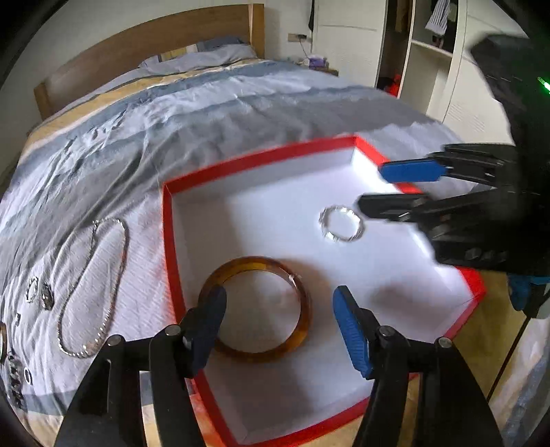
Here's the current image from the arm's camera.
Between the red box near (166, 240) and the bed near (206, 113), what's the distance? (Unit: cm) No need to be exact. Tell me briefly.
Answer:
~33 cm
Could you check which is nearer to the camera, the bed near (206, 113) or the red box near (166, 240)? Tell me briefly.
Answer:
The red box, it seems.
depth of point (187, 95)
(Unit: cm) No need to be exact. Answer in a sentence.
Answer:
The depth is 49 cm.
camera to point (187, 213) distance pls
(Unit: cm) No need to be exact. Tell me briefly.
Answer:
Looks like 19 cm.
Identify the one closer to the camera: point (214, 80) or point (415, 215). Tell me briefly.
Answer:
Going with point (415, 215).
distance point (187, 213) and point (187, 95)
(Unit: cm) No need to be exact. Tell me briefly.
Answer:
53 cm or so.
